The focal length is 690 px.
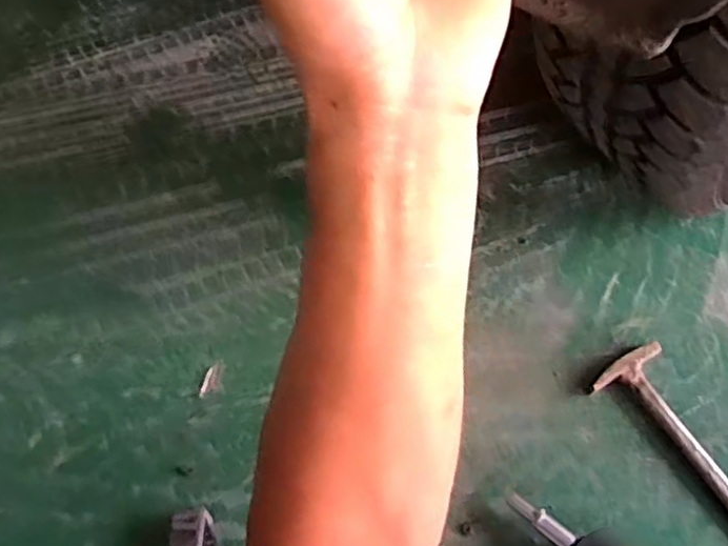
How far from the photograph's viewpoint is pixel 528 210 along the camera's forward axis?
3.101 feet

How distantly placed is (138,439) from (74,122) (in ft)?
1.668

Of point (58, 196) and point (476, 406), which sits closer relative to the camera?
point (476, 406)

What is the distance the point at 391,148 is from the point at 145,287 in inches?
29.07

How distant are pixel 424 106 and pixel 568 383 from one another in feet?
2.142

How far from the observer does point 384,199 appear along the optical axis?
239 mm

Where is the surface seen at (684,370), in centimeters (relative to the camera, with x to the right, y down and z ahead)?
(38.1, 11.6, 79.7)

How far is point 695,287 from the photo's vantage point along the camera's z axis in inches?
33.83

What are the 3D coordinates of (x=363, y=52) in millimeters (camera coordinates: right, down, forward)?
(0, -68, 214)

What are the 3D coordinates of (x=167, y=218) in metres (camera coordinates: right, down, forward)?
(-0.263, -0.074, 0.954)

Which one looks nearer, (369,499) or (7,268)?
(369,499)

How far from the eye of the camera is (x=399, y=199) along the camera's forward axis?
9.43 inches

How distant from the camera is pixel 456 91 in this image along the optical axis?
0.752 feet

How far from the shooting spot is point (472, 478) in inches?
30.35

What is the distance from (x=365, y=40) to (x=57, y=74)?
1.032 metres

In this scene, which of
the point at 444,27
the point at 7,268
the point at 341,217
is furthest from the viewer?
the point at 7,268

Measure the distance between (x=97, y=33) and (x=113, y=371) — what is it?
58.0cm

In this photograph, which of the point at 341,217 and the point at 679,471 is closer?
the point at 341,217

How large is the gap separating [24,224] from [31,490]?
368 mm

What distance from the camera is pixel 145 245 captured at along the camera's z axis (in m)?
0.938

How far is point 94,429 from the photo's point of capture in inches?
32.56

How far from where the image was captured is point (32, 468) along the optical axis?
0.809m

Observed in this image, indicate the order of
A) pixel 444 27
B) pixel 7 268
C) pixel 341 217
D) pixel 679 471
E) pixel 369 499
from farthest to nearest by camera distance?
pixel 7 268
pixel 679 471
pixel 369 499
pixel 341 217
pixel 444 27
